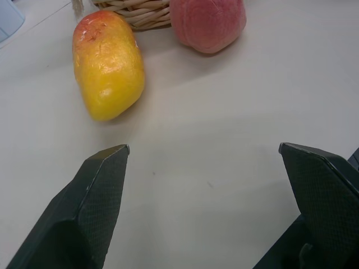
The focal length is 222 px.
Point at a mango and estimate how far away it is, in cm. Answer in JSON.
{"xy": [107, 66], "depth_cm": 15.1}
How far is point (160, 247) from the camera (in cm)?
11.4
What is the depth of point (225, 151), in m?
0.137
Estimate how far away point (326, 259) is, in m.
0.070
